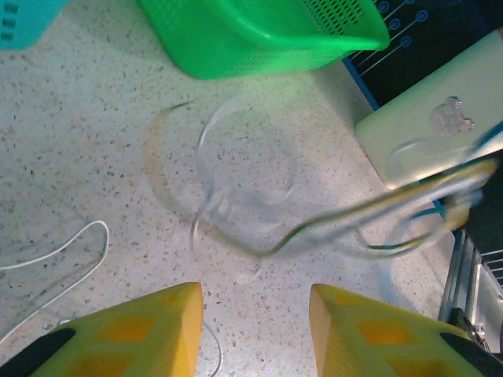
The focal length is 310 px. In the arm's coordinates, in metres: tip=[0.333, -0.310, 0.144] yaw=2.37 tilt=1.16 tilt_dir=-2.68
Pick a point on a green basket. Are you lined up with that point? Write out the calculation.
Green basket: pixel (214, 38)
Going straight down, the gripper lands at: (125, 337)
Offset right in the picture: about -0.003 m
Offset up in the picture: about 0.204 m
Picture right, in the arm's axes = (cos(yaw), sin(yaw)) = (cos(2.37), sin(2.37)) = (-0.717, 0.697)
Picture up, in the arm's axes = (-sin(yaw), cos(yaw)) = (-0.697, -0.717)
Move = offset right * picture right + offset up * picture up = -0.003 * (-0.717, 0.697) + 0.204 * (-0.697, -0.717) = (-0.140, -0.148) m
New position = tip + move = (0.333, -0.310) + (-0.140, -0.148) = (0.193, -0.458) m
Length of the move = sqrt((-0.140)^2 + (-0.148)^2) = 0.204 m
Lined up (within 0.02 m)? 0.204 >= 0.02, so no
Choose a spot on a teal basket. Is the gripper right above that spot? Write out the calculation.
Teal basket: pixel (25, 19)
Going straight down, the gripper lands at: (125, 337)
Offset right in the picture: about -0.108 m
Offset up in the picture: about 0.151 m
Picture right, in the arm's axes = (cos(yaw), sin(yaw)) = (cos(2.37), sin(2.37)) = (-0.717, 0.697)
Picture up, in the arm's axes = (-sin(yaw), cos(yaw)) = (-0.697, -0.717)
Move = offset right * picture right + offset up * picture up = -0.108 * (-0.717, 0.697) + 0.151 * (-0.697, -0.717) = (-0.028, -0.184) m
New position = tip + move = (0.333, -0.310) + (-0.028, -0.184) = (0.305, -0.494) m
Length of the move = sqrt((-0.028)^2 + (-0.184)^2) = 0.186 m
Lined up (within 0.02 m)? 0.186 >= 0.02, so no
